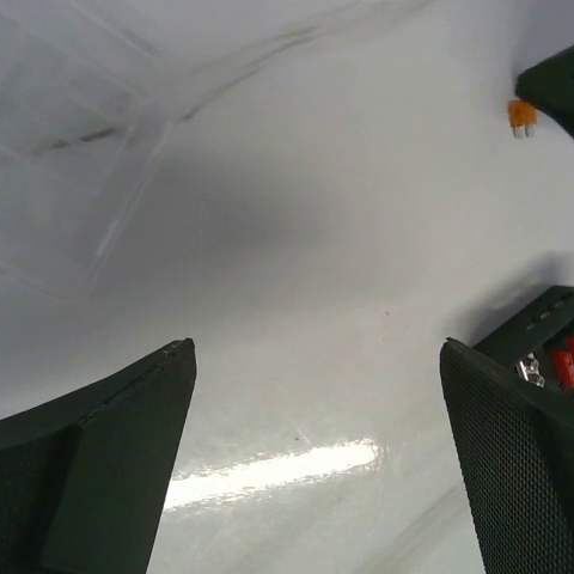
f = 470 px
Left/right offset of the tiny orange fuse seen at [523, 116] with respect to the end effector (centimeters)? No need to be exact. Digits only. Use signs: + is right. +12
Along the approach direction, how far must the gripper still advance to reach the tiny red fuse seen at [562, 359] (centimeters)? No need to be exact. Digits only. 4
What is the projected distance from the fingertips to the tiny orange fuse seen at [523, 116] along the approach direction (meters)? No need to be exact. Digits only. 0.15
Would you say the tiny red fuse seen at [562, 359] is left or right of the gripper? right
